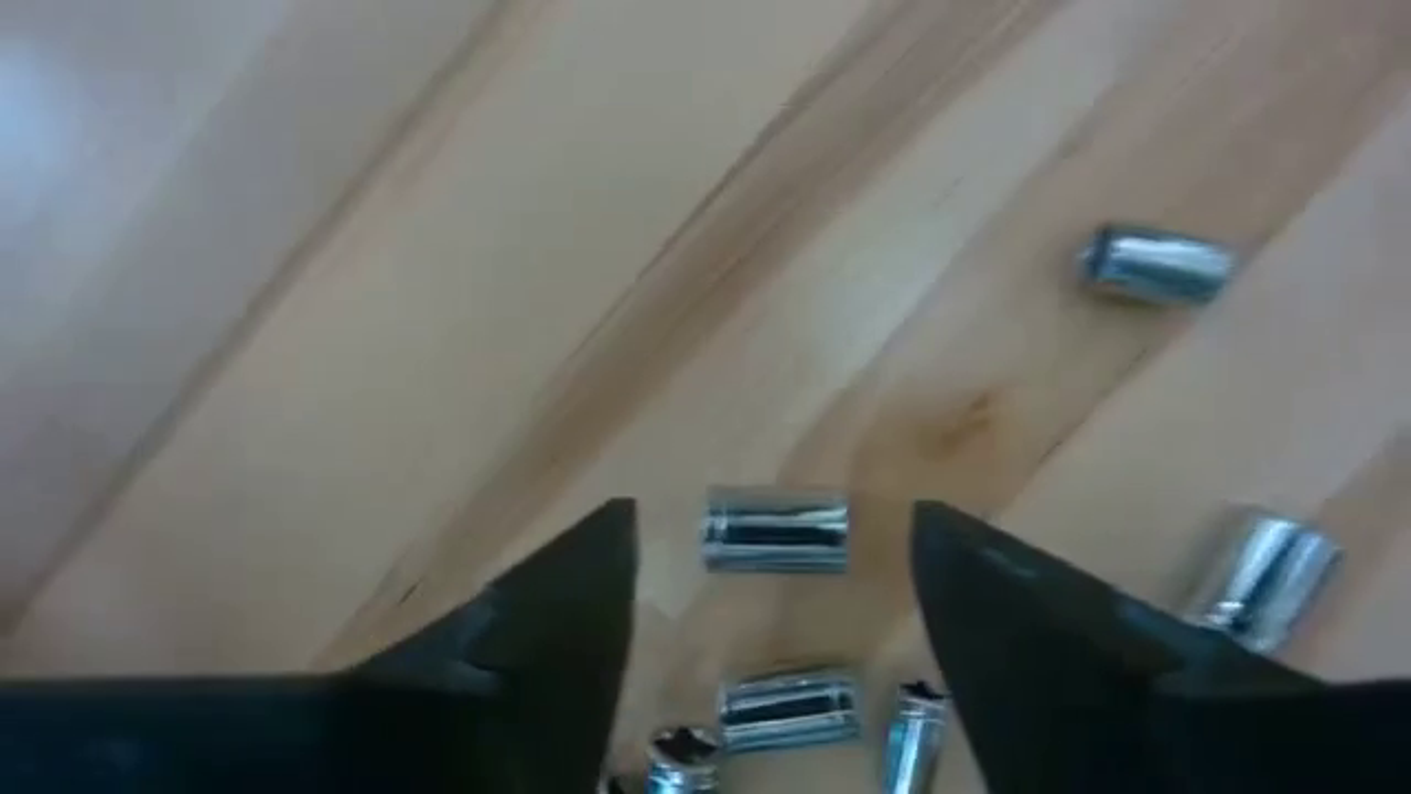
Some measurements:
How long is the small shiny metal socket at (772, 528) in cm? Roughly is fine. Tell me briefly.
Approximately 3 cm.
Before the grasp: does the small chrome socket at (1154, 265) fit within a 3 cm grip aperture? Reply YES or NO.
YES
Quick check: the small shiny metal socket at (772, 528) wider than 3 cm? Reply YES or NO.
NO
